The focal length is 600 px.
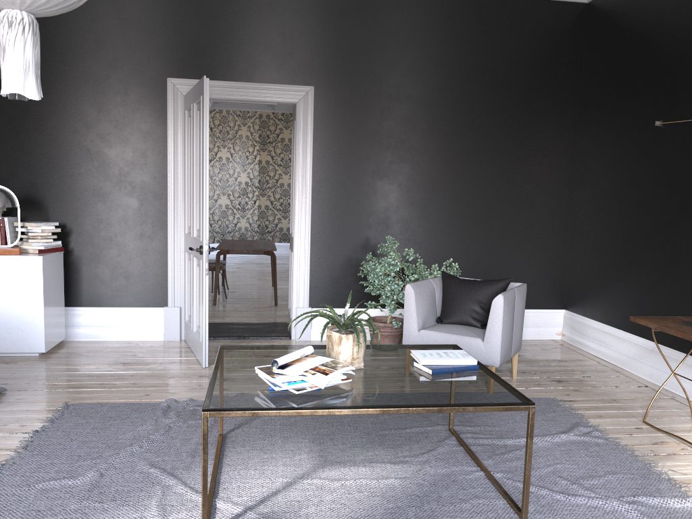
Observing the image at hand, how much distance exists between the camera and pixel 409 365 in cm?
320

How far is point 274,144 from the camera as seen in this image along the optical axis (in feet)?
48.3

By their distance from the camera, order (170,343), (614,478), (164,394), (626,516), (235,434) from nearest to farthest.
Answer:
(626,516), (614,478), (235,434), (164,394), (170,343)

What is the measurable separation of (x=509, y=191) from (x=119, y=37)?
13.5 feet

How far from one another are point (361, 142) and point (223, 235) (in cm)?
882

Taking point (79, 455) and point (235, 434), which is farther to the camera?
point (235, 434)

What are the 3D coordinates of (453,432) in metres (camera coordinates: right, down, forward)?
(0.66, 1.00, 3.70)

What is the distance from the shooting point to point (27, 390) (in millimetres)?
4321

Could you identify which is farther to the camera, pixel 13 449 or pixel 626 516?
pixel 13 449

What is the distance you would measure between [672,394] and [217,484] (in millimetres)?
3638

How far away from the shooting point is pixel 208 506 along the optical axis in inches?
107

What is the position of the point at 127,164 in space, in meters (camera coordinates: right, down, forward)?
(-2.09, -1.02, 5.72)

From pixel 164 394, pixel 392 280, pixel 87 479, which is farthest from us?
pixel 392 280

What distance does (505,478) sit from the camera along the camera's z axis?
3142mm

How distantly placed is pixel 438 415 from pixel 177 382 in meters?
2.01

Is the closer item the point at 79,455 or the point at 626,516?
the point at 626,516

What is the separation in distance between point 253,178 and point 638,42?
10.5 metres

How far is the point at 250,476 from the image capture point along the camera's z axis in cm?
309

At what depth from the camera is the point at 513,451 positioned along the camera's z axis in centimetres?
349

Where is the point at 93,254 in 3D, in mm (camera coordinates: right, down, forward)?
(-2432, -164, 5773)

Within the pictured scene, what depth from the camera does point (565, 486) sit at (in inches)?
121

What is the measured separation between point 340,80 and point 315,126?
51 centimetres

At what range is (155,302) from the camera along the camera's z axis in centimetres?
591
